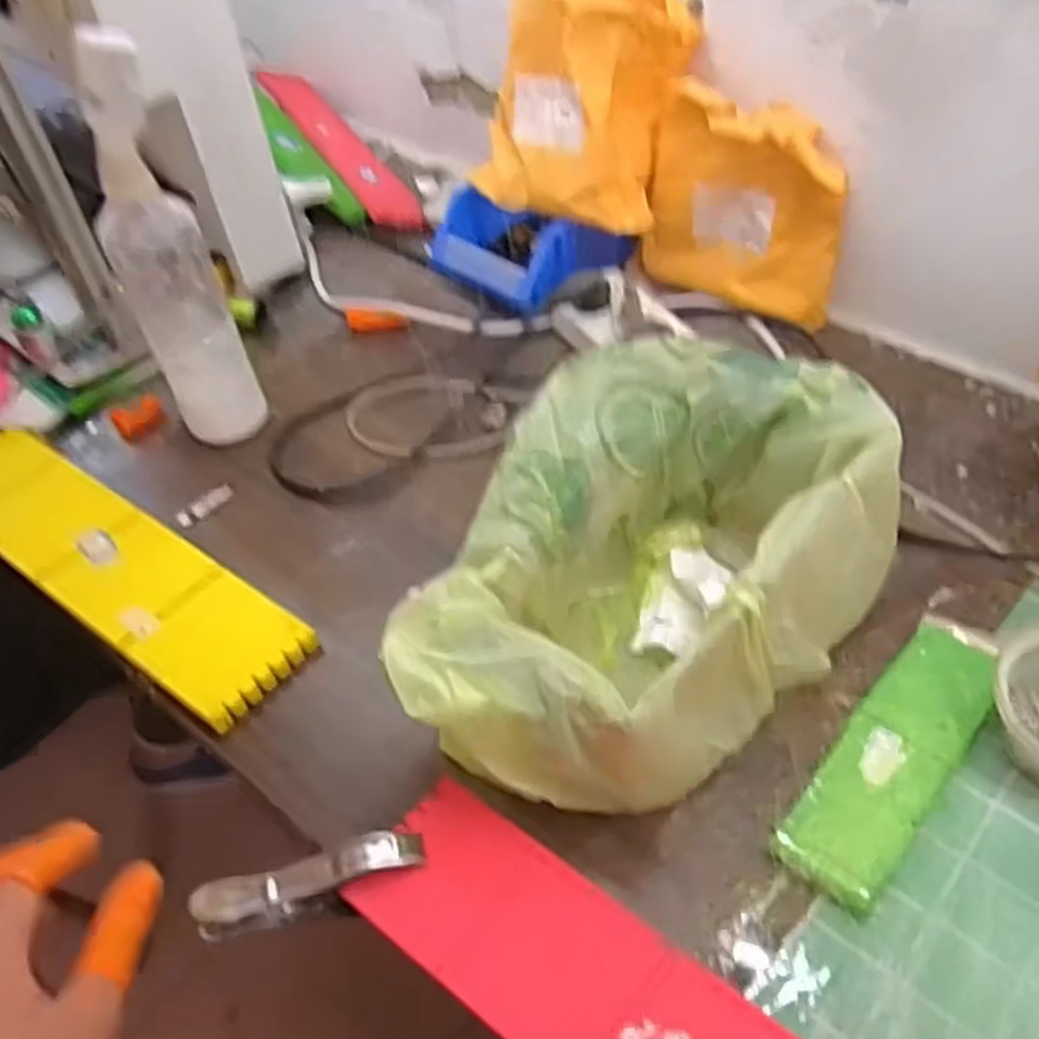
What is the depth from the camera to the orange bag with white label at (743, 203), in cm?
75.1
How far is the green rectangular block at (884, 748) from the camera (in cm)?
50.5
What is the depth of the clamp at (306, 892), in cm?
47.4
